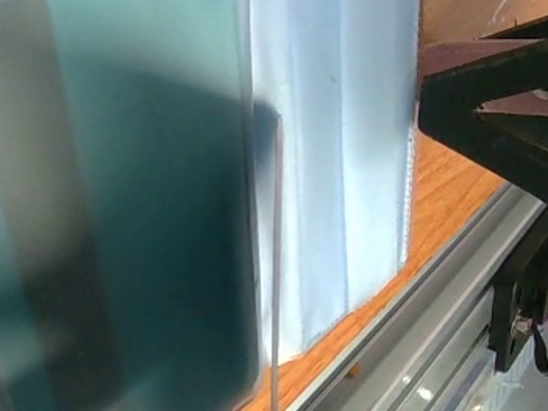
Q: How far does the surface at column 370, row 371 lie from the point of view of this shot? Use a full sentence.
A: In this image, the depth of the surface at column 370, row 371 is roughly 23.8 cm.
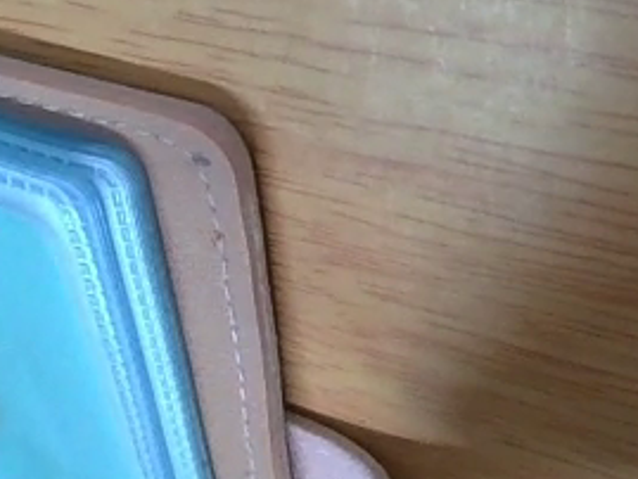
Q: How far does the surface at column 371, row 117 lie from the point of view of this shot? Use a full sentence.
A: In this image, the depth of the surface at column 371, row 117 is roughly 7.5 cm.
